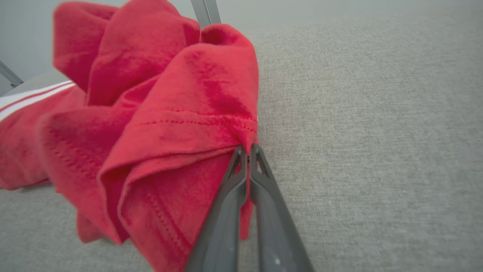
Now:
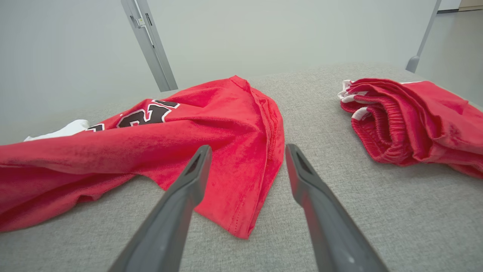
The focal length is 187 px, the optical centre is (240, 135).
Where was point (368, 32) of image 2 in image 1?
out of view
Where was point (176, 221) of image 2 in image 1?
on the gripper
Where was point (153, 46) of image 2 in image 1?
out of view
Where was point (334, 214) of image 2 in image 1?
on the gripper
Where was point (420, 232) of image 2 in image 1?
out of view
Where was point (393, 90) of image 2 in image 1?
out of view
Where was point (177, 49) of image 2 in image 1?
out of view
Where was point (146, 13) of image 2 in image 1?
out of view
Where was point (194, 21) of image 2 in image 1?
out of view
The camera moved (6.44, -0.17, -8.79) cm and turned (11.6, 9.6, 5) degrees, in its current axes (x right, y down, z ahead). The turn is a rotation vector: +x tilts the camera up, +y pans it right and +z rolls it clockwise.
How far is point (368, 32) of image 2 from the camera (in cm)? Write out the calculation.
In image 1: out of view, so can't triangulate
Depth ≈ 66.2 cm
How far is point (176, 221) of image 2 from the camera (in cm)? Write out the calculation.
In image 1: it moves with the camera, so can't triangulate
Depth ≈ 6.6 cm
